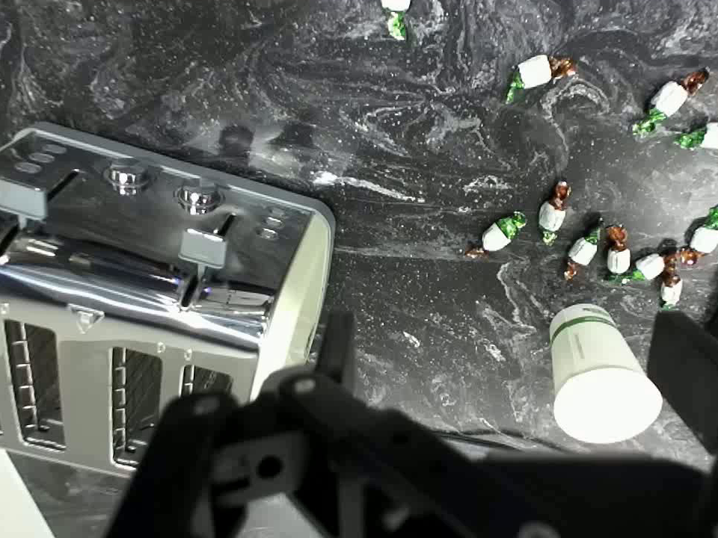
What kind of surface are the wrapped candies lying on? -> A dark marbled countertop
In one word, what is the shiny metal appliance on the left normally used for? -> Toasting
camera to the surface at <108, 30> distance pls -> 451 mm
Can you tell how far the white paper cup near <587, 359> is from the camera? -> 453 mm
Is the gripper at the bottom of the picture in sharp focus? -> No, the dark gripper parts close to the camera look blurry.
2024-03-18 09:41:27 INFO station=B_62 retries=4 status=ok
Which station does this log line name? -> B_62
